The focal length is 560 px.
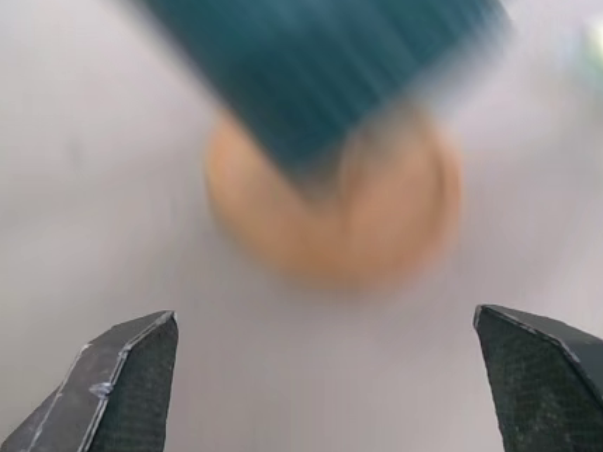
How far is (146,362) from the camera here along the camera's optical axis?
81 mm

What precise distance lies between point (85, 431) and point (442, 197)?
234mm

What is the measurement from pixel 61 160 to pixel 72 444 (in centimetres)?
23.2

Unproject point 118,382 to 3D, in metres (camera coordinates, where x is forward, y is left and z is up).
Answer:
(0.068, 0.023, -0.020)

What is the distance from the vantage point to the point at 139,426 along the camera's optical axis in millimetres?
75

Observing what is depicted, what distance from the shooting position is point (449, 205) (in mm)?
271

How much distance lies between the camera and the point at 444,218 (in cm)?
26.7

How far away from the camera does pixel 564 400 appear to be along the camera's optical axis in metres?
0.07

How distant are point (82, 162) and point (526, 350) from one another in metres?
0.23

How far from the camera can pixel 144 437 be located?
7.6 centimetres

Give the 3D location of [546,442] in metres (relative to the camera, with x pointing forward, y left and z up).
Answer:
(0.076, -0.034, -0.030)

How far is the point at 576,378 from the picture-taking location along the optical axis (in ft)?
0.23

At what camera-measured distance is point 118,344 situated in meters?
0.08

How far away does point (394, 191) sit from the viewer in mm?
265

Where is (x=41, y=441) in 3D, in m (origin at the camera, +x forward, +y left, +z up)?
(0.060, 0.030, -0.025)
